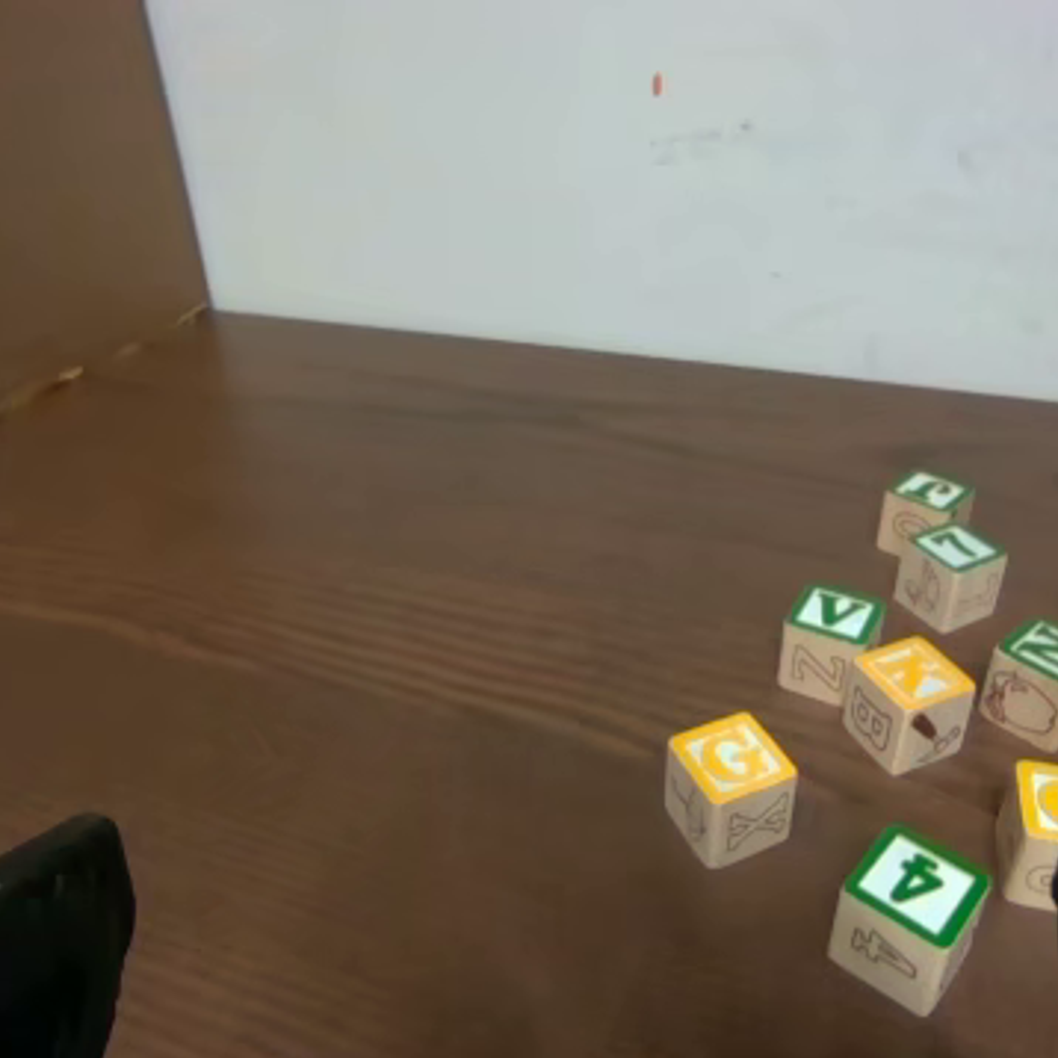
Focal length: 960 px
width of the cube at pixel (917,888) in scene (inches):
1.4
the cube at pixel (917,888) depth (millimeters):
253
